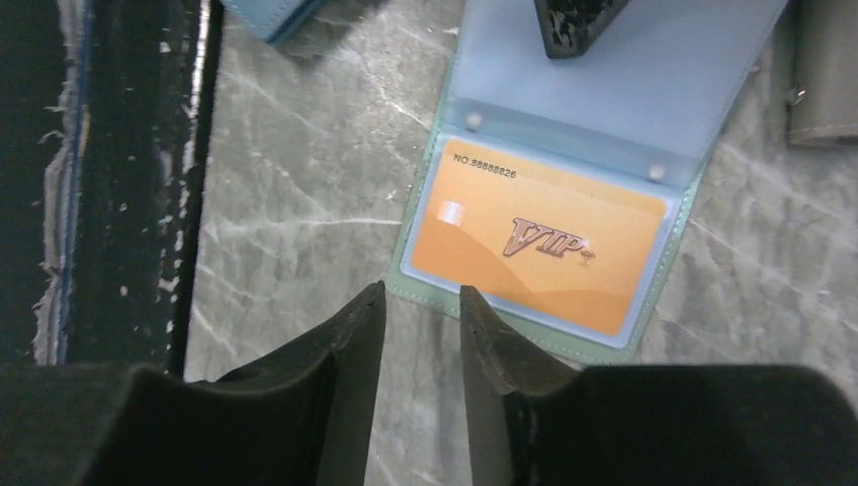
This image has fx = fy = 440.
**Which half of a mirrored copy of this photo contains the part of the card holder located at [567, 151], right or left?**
left

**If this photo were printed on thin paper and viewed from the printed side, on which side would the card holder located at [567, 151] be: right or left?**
right

